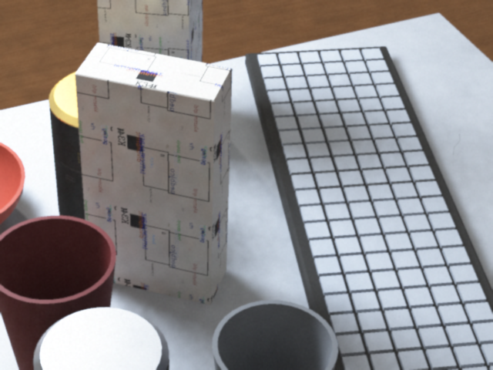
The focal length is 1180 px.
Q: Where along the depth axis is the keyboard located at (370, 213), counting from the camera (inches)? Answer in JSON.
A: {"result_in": 34.7}
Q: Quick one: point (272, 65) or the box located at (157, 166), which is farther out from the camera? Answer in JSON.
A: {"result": "point (272, 65)"}
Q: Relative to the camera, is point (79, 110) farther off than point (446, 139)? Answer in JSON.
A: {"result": false}
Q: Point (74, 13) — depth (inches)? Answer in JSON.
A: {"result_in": 94.2}
